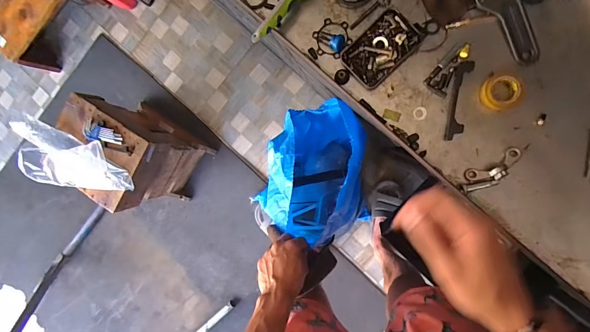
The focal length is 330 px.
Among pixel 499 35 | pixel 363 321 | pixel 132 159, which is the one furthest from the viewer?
pixel 363 321

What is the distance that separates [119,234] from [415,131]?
1493 millimetres

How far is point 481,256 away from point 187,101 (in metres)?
1.313

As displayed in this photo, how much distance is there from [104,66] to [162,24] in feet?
1.119

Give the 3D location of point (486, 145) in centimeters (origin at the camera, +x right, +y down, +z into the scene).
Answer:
(23.1, -2.5, 39.8)

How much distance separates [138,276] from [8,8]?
1.199m

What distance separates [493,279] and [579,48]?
0.288m

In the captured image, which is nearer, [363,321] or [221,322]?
[363,321]

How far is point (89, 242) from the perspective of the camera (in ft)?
5.166

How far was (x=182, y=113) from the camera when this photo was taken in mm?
1495

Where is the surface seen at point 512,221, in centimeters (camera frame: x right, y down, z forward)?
(26.0, 6.6, 39.6)

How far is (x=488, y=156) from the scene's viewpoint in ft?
1.306

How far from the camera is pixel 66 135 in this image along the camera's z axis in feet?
3.351

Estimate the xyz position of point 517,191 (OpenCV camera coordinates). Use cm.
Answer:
(26.4, 3.0, 39.3)

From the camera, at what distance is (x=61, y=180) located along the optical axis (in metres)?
0.975

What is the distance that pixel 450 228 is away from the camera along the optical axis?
30.4cm

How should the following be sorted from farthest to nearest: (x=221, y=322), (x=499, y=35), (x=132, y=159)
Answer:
(x=221, y=322) > (x=132, y=159) > (x=499, y=35)

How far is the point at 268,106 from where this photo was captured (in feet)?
4.449

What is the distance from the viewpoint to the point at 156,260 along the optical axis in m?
1.530

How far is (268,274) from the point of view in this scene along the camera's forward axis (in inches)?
22.35

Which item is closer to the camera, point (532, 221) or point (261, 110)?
point (532, 221)

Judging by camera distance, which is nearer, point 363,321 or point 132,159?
point 132,159

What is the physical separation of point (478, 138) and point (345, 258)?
3.337 ft
